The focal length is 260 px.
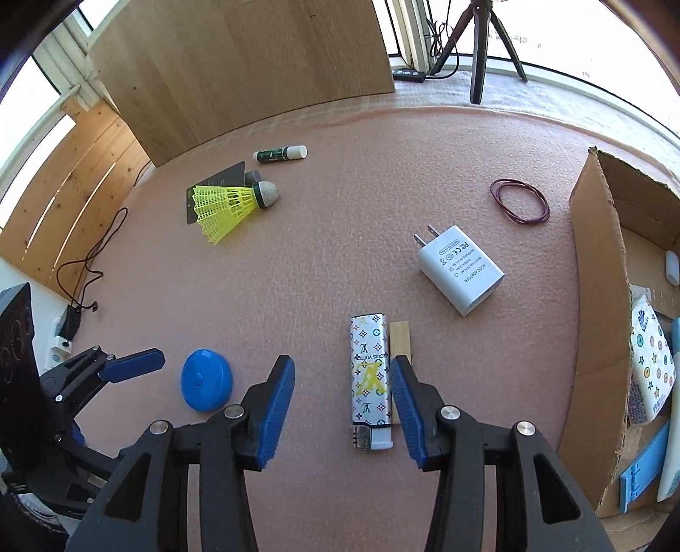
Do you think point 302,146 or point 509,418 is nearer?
point 509,418

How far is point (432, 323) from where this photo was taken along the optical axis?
0.157 m

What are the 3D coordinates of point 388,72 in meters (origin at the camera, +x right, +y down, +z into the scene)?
(0.066, -0.314, 0.265)

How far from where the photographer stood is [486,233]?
169 mm

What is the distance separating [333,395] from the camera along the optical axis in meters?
0.157

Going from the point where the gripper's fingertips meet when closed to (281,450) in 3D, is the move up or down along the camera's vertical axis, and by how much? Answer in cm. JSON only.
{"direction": "down", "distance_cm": 6.5}

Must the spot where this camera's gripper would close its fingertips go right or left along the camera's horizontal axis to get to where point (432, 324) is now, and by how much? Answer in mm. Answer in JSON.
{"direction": "right", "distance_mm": 55}

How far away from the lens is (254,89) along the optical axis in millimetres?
308

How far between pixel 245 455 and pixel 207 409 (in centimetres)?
12.9

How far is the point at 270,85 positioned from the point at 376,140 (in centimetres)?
22.8

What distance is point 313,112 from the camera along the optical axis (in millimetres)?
319

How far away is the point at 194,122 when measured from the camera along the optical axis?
359mm

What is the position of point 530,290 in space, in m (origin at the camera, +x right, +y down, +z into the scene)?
(0.127, -0.004, 0.144)

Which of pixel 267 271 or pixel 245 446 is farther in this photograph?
pixel 267 271

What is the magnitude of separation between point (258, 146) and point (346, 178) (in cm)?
18.2

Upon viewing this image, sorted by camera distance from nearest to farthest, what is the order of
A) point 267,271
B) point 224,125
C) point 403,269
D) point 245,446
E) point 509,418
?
point 245,446, point 509,418, point 403,269, point 267,271, point 224,125

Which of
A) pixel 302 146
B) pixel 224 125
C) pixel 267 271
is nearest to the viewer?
pixel 267 271

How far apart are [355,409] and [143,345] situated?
0.245 meters

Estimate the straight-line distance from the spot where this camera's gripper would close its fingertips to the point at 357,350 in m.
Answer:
0.024

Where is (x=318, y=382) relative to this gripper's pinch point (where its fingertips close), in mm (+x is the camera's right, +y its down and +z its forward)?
(-15, 19, 34)

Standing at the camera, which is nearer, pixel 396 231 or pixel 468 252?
pixel 468 252

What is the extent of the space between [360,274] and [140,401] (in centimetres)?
25.9

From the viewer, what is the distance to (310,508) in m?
0.128

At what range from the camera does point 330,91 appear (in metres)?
0.306

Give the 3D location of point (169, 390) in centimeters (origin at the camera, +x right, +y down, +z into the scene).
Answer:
(-15.9, 8.7, 19.5)

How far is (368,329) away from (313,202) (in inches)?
5.34

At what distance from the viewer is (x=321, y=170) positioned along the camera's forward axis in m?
0.246
